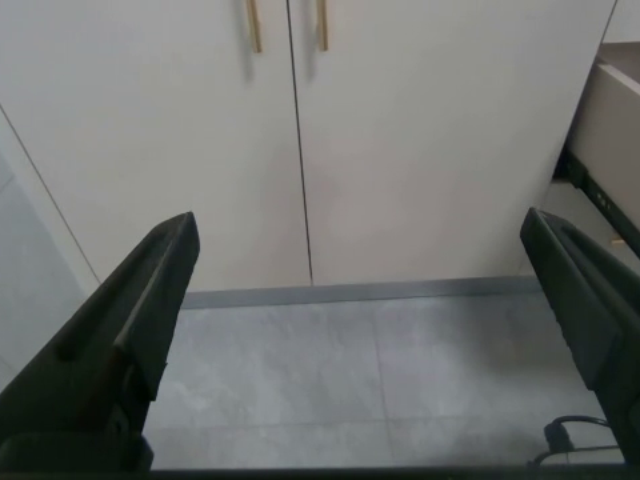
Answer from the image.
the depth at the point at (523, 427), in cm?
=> 72.9 cm
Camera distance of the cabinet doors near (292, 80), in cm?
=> 57.3 cm
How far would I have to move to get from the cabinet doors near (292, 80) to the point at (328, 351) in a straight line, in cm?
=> 51.5 cm
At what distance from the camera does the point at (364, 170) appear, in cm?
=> 66.9 cm
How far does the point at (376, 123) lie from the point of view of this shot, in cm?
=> 61.7 cm
